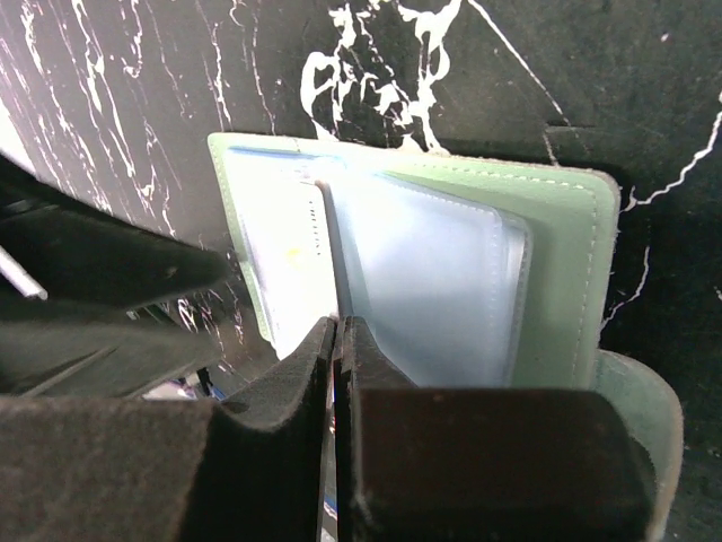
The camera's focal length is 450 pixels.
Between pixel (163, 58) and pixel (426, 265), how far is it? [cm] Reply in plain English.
The distance separating pixel (426, 265) and pixel (163, 58) is roughly 15.6 cm.
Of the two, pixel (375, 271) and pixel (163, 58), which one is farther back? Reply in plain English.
In this photo, of pixel (375, 271) and pixel (163, 58), the more distant one is pixel (163, 58).
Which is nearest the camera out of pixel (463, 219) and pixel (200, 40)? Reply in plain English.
Of the two, pixel (463, 219) and pixel (200, 40), the one nearest the camera is pixel (463, 219).
